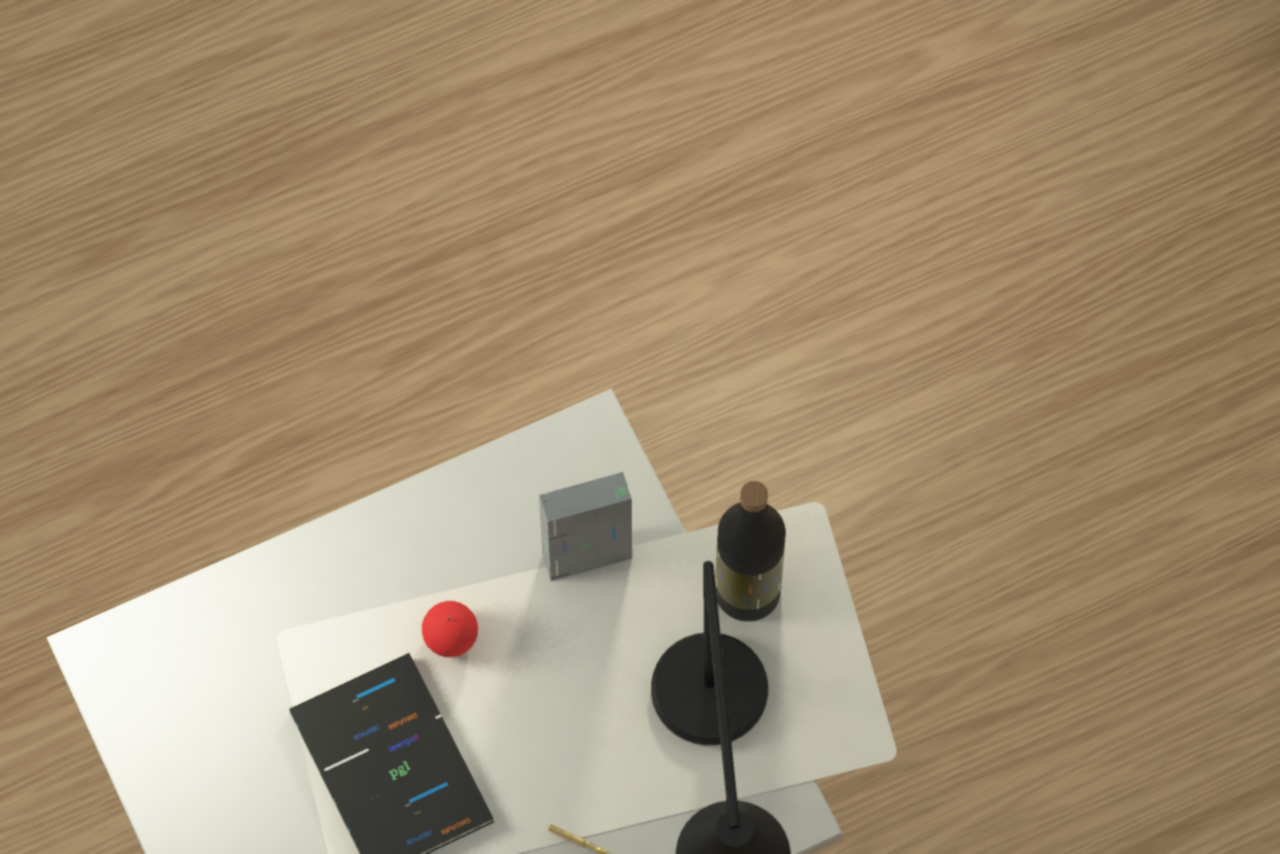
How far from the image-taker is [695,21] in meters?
6.112

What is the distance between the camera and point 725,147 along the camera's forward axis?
6035mm

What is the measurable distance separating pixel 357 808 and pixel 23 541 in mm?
1138

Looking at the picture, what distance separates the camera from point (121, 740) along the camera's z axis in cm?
487.7

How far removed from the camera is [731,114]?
605.5 centimetres

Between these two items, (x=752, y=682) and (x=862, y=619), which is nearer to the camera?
(x=752, y=682)

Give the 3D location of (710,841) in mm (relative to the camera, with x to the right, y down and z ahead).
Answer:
(74, 436, 4524)

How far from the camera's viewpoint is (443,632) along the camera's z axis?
486.5 cm

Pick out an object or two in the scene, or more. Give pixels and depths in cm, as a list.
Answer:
- bottle (750, 556): 475.1 cm

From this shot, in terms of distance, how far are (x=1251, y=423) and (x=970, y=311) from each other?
414 millimetres

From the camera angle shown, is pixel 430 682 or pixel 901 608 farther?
pixel 901 608

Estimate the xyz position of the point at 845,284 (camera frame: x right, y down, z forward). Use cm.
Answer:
(28.4, -19.7, 595.4)

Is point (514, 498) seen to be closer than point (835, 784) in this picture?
Yes

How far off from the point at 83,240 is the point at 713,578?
63.47 inches

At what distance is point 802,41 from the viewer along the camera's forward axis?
6.099 m

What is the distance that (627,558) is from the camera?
4.955 meters

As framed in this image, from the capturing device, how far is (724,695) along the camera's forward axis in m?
4.597

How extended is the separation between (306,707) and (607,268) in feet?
4.127
